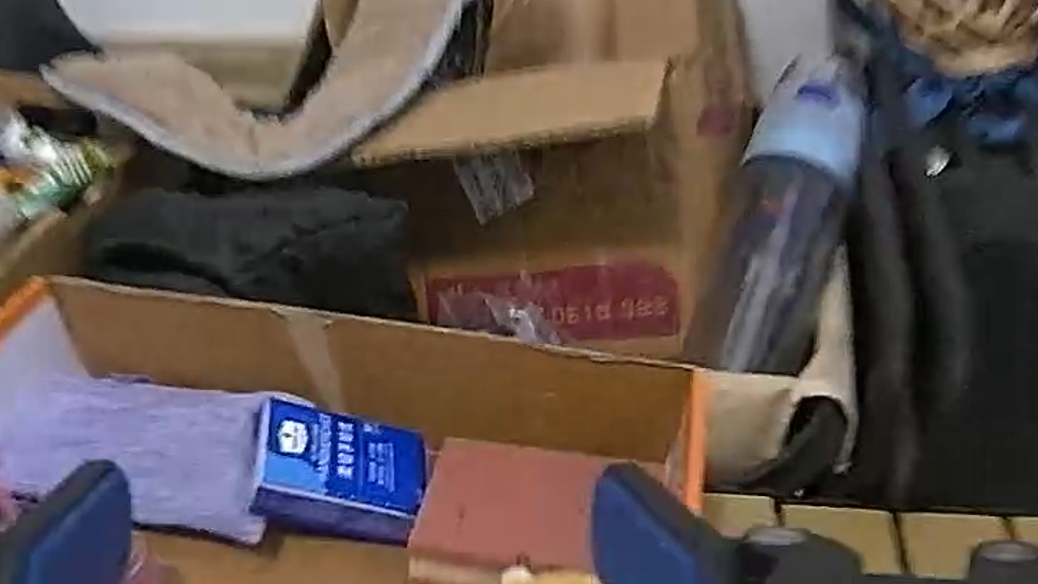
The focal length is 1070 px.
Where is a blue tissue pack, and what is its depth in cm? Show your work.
Position in the image: (341, 465)
Endpoints: (257, 459), (424, 492)
Size in pixels = √((424 − 257)² + (492 − 459)²) = 170 px
Real size ≈ 7.1 cm
Distance = focal length × real size / size in pixels = 1070 × 7.1 / 170 = 44.7 cm
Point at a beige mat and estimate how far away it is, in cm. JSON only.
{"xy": [331, 97], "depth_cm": 62.1}
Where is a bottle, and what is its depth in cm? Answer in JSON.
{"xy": [792, 200], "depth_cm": 56.8}
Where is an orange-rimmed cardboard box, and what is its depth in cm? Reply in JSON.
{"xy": [692, 417], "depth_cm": 41.0}
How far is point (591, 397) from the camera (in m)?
0.460
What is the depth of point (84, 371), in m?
0.544
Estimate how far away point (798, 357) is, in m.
0.535
